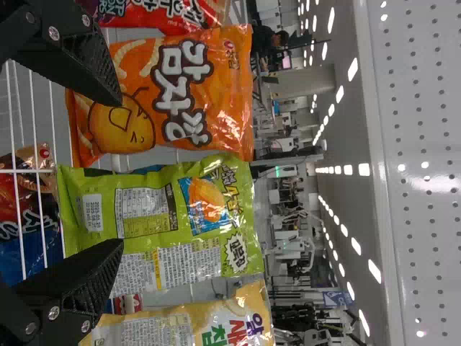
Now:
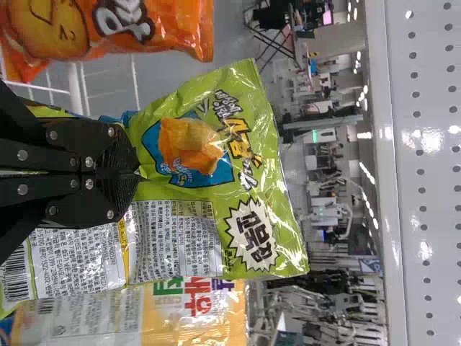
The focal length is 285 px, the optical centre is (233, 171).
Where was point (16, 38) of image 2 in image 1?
[90, 139]
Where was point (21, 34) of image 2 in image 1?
[96, 136]
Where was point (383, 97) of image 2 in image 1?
[382, 198]
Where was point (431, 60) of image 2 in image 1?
[413, 174]
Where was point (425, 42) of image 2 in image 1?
[409, 162]
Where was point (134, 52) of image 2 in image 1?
[186, 149]
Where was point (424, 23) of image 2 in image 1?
[408, 149]
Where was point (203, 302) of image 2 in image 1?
out of view
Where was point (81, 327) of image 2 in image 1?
out of view
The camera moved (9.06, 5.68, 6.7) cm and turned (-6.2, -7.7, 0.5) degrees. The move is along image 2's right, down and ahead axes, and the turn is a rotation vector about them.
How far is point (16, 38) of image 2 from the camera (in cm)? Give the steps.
Match in image 1: (90, 139)
Lens distortion: small
With the camera's turn undone = (90, 139) rotated by (6.2, 7.7, -0.5) degrees = (133, 111)
Parallax in x = 133 − 16 = 117 px
Pixels from centre = 133 − 233 = -100 px
Depth = (focal length × move right − pixels from centre × move ahead) / parallax = (285 × 9.06 − (-100) × 6.7) / 117 = (2582.1 − (-670)) / 117 = 3252.1 / 117 = 27.8 cm
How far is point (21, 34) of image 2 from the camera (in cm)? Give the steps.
Match in image 1: (96, 136)
Lens distortion: small
With the camera's turn undone = (96, 136) rotated by (6.2, 7.7, -0.5) degrees = (138, 108)
Parallax in x = 138 − 21 = 117 px
Pixels from centre = 138 − 233 = -95 px
Depth = (focal length × move right − pixels from centre × move ahead) / parallax = (285 × 9.06 − (-95) × 6.7) / 117 = (2582.1 − (-636.5)) / 117 = 3218.6 / 117 = 27.5 cm
